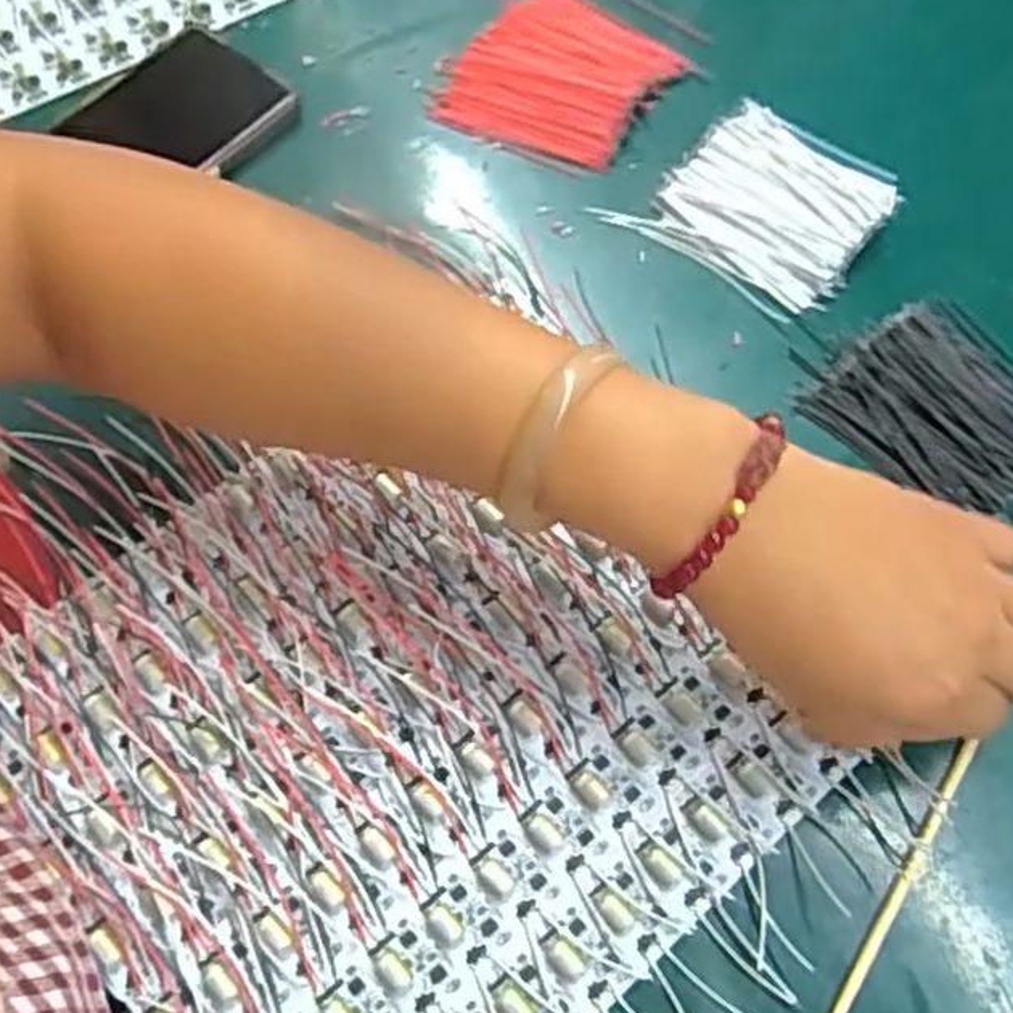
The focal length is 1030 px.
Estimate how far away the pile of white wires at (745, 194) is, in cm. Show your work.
Edge pixels: (593, 214), (900, 198)
Actual span ≈ 13.5 cm
Span in the image = √((900 − 593)² + (214 − 198)²) = 307 px
Distance = focal length × actual span / span in the image = 1030 × 13.5 / 307 = 45.3 cm
